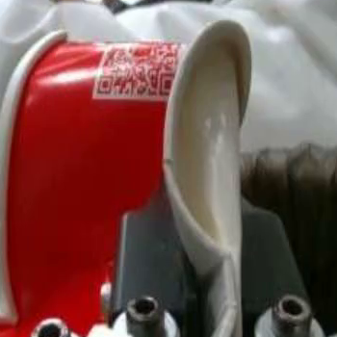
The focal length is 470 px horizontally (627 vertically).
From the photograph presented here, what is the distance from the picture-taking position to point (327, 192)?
0.629 ft

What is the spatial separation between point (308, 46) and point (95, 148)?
221 mm

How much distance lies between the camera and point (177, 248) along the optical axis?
114 mm

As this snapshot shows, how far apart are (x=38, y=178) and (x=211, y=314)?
0.070 m

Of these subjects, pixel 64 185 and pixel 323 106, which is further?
pixel 323 106

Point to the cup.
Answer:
(82, 168)

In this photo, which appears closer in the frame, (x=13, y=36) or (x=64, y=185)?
(x=64, y=185)

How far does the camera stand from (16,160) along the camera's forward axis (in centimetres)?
14.9

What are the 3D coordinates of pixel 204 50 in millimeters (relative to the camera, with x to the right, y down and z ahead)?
(10, -24, 128)

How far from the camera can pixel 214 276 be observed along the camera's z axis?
0.110 meters

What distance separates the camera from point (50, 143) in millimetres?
149

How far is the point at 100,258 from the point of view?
14.4 cm

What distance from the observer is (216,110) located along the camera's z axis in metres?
0.129

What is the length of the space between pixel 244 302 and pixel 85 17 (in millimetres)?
270

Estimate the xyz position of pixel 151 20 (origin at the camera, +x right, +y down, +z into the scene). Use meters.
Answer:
(-0.013, -0.081, 0.346)

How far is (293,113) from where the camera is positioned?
0.309 meters

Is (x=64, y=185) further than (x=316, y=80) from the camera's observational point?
No
